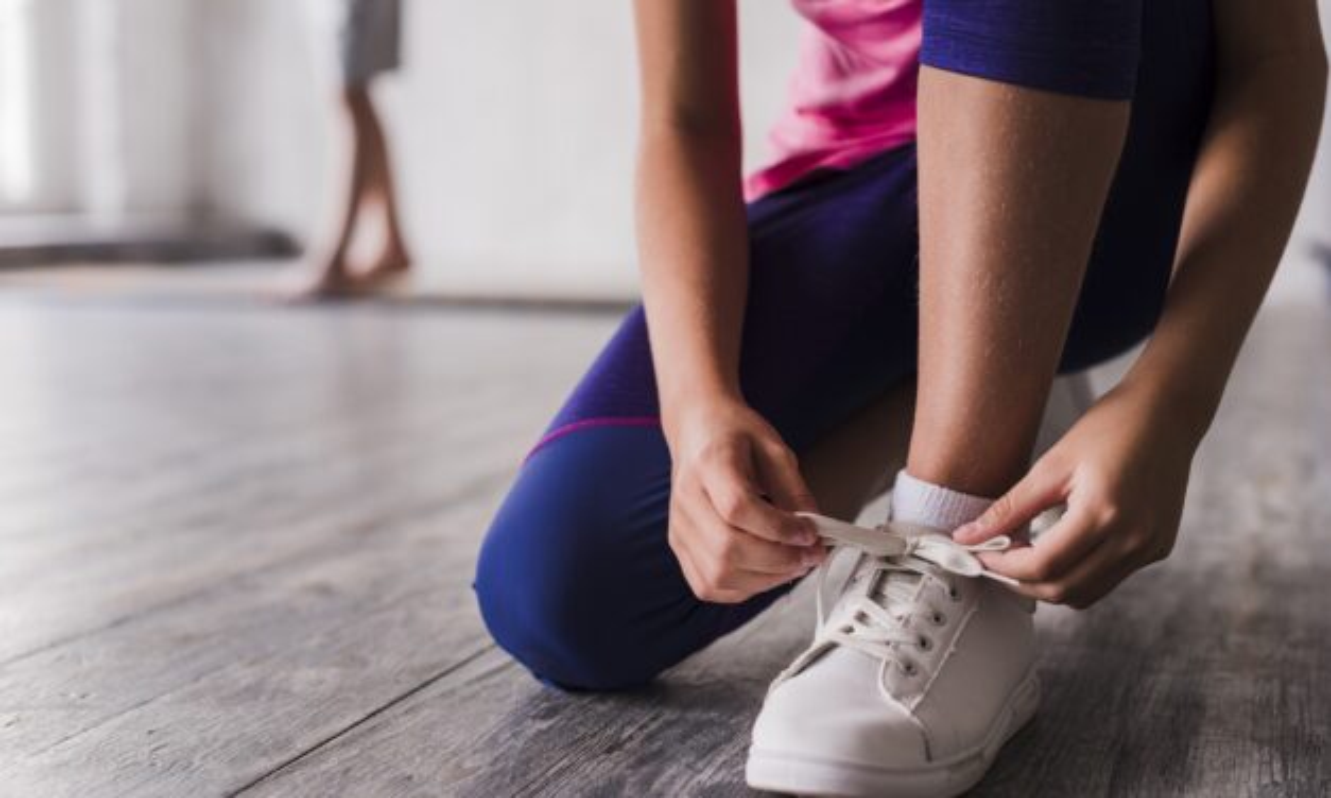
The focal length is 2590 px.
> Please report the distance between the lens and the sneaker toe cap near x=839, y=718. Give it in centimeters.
131.8 centimeters
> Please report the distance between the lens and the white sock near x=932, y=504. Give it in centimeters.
139.6 centimeters
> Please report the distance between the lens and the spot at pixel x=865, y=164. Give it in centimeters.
168.8 centimeters
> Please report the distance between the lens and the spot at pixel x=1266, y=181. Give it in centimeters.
145.5 centimeters
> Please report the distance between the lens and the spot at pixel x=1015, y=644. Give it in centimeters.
143.5 centimeters
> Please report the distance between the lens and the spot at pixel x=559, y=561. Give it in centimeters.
151.3 centimeters
